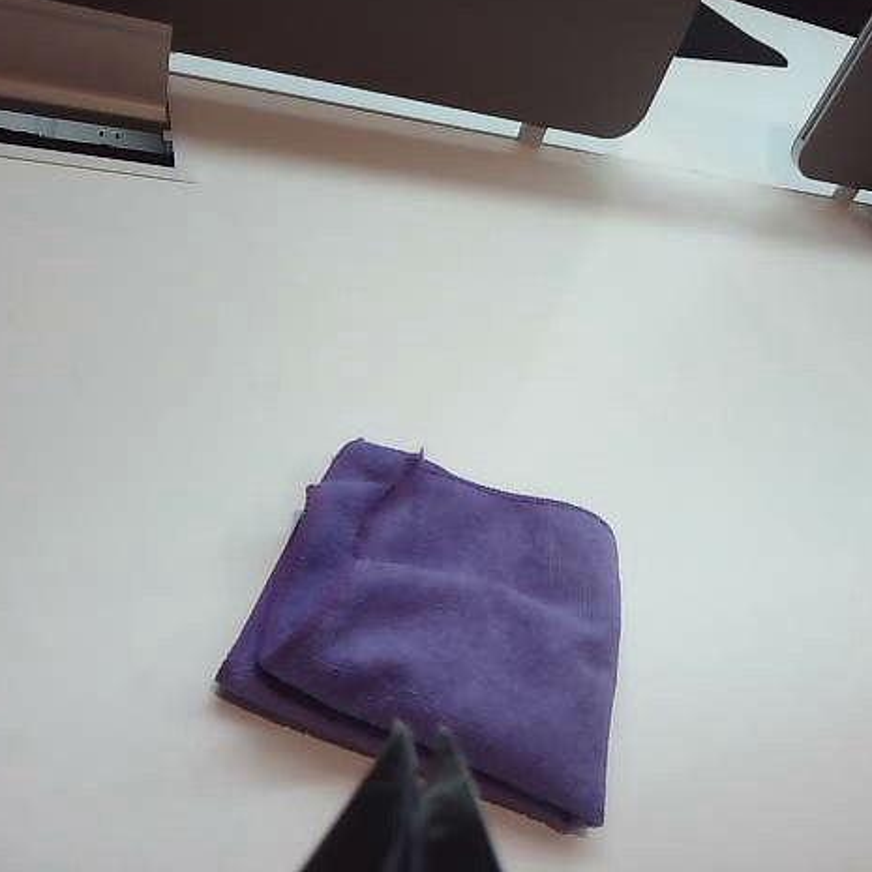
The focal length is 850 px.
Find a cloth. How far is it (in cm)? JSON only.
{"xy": [432, 599], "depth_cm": 34.3}
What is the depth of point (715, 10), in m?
1.40
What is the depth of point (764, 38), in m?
1.37
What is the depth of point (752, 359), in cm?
64.2
